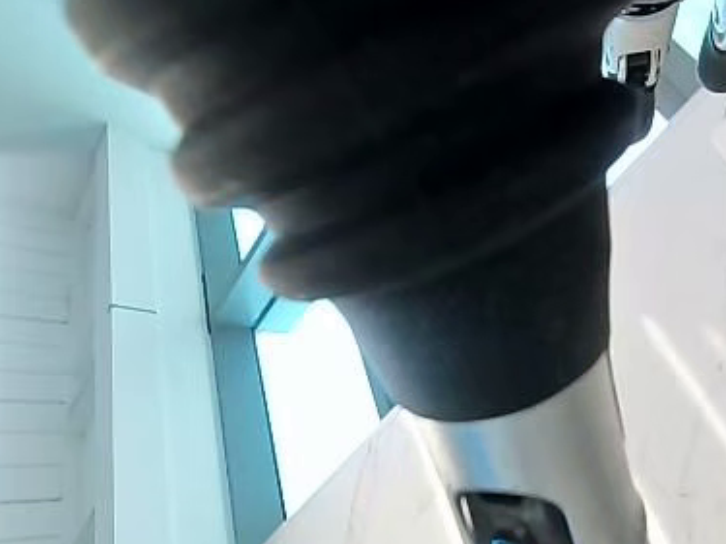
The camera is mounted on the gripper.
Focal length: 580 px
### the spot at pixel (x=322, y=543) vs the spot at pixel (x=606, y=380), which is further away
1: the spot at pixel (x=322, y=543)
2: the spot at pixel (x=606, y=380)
1: the spot at pixel (x=322, y=543)

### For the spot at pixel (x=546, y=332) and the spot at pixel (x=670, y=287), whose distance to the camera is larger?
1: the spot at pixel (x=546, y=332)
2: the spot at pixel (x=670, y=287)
2: the spot at pixel (x=670, y=287)

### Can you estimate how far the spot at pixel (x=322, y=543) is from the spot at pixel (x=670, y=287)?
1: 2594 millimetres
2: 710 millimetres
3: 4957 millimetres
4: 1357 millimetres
2: 710 millimetres

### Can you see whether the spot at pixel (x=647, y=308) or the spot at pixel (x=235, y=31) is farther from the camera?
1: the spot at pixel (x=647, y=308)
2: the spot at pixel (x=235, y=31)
1: the spot at pixel (x=647, y=308)

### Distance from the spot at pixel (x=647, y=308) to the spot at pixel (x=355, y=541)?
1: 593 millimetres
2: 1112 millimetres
1: 593 millimetres

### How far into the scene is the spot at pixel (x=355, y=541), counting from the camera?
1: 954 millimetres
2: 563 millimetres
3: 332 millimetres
1: 954 millimetres

